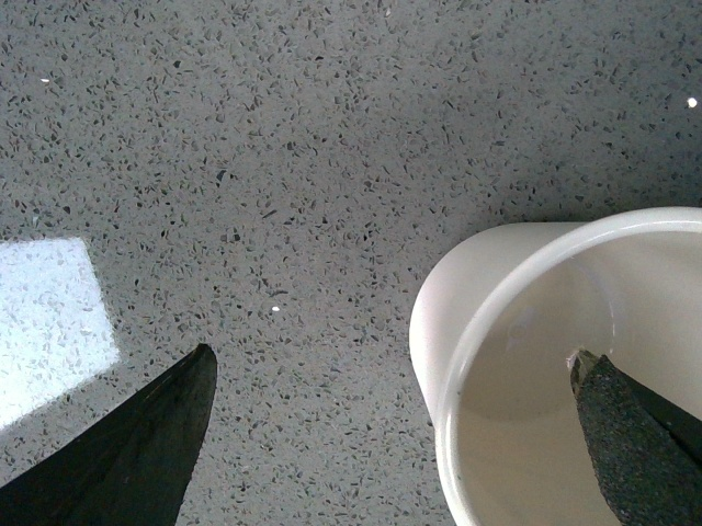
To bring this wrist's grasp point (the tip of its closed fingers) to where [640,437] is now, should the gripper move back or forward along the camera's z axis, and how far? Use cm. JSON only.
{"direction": "back", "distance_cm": 2.3}

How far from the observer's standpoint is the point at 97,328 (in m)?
0.174

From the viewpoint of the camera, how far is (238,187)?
0.553 feet

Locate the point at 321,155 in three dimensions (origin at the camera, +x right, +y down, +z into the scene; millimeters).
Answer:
(-11, -44, 167)

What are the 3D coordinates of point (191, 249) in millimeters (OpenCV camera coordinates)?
(-62, -8, 171)

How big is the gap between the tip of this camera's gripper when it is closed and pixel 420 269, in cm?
7.5

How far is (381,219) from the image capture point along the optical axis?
169 millimetres

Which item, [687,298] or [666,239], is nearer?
[666,239]

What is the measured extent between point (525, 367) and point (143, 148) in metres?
0.172

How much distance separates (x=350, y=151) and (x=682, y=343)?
0.425 ft

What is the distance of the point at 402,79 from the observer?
0.542 feet

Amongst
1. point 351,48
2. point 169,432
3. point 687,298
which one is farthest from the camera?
point 351,48

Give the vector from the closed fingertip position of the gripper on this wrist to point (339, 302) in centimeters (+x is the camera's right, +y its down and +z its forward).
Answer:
(-1.3, -0.8, 7.1)

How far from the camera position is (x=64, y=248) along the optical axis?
0.172m

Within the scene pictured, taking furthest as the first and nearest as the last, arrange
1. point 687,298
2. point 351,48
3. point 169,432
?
point 351,48
point 687,298
point 169,432

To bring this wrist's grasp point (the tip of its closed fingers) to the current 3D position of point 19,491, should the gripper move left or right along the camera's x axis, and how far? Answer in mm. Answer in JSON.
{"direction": "left", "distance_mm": 54}

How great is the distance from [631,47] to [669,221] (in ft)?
0.387

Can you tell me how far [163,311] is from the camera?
0.173 metres

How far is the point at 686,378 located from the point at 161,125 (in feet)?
0.662

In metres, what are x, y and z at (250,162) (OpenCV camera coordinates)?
(-0.038, -0.041, 0.168)

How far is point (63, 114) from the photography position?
167 mm

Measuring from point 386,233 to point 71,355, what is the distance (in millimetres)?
136

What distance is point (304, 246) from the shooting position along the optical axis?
17.0 centimetres

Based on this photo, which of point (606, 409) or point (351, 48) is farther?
point (351, 48)

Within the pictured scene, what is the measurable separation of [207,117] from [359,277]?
0.277ft

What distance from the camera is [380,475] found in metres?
0.180

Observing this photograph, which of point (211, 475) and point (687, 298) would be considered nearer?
point (687, 298)
